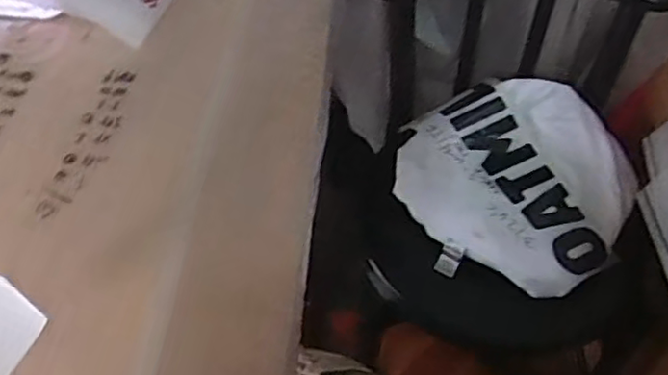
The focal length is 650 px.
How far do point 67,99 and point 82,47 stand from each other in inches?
2.32

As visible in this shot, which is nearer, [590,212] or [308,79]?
[308,79]

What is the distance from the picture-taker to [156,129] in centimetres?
48.7

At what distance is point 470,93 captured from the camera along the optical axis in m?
0.922

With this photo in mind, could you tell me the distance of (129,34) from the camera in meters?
0.545

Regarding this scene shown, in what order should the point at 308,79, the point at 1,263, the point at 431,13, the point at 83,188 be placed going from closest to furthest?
the point at 1,263 < the point at 83,188 < the point at 308,79 < the point at 431,13

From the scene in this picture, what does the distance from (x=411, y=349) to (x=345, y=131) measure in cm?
38.8

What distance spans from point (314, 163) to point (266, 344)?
14.9cm

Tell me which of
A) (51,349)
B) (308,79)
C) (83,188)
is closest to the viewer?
(51,349)

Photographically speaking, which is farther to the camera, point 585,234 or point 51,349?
point 585,234

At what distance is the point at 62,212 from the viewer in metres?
0.440

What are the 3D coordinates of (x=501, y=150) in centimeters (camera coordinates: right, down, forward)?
(22.7, -5.0, 88.7)

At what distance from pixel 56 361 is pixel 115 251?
0.081m

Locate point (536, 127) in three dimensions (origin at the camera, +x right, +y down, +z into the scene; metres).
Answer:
(0.281, -0.083, 0.904)

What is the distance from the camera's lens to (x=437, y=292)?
836 mm

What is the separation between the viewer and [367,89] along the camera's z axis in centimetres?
103.1

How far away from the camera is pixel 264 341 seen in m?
0.373

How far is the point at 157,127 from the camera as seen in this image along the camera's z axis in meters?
0.488

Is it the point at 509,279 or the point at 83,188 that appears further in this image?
the point at 509,279

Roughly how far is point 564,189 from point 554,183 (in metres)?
0.015

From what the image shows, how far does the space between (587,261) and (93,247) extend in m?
0.625

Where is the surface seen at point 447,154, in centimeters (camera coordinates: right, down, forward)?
(15.2, -4.5, 87.6)

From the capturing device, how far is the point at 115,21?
0.546 meters
